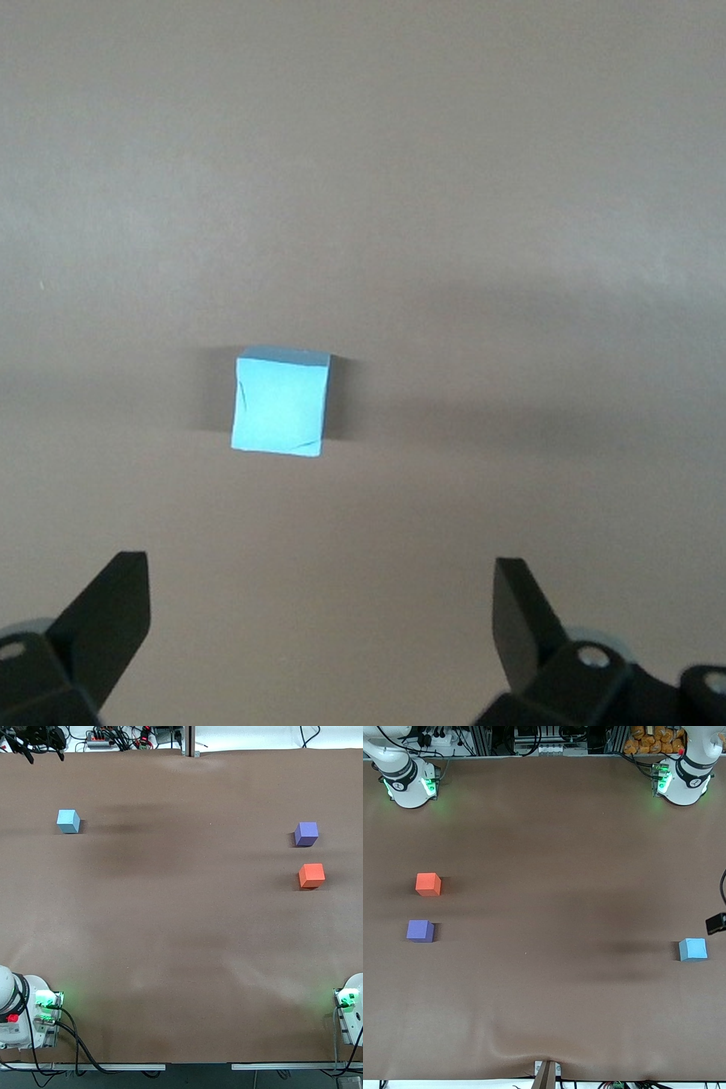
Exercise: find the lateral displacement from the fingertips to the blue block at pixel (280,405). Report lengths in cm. left: 4cm
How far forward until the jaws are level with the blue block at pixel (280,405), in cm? 22cm
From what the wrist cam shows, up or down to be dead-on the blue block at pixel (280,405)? up
